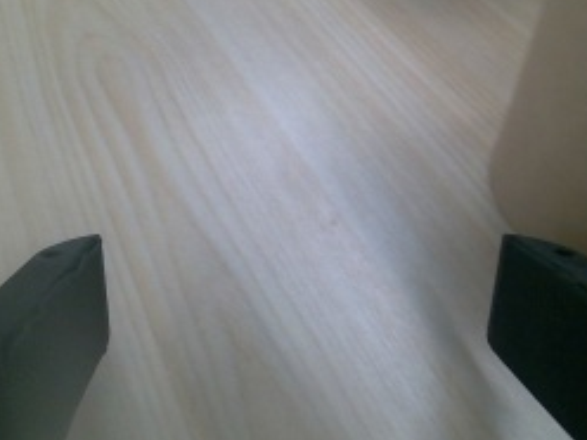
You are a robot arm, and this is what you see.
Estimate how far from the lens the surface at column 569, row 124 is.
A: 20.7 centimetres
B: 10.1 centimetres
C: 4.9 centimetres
B: 10.1 centimetres
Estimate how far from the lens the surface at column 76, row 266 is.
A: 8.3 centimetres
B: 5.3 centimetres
A: 8.3 centimetres
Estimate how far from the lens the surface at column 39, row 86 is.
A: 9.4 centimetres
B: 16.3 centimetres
B: 16.3 centimetres
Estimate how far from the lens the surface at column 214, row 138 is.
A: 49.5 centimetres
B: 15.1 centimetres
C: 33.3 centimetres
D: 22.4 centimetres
B: 15.1 centimetres
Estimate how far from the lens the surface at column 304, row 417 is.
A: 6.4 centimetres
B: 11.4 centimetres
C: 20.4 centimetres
B: 11.4 centimetres
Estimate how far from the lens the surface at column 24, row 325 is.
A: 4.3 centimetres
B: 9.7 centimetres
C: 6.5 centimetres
C: 6.5 centimetres
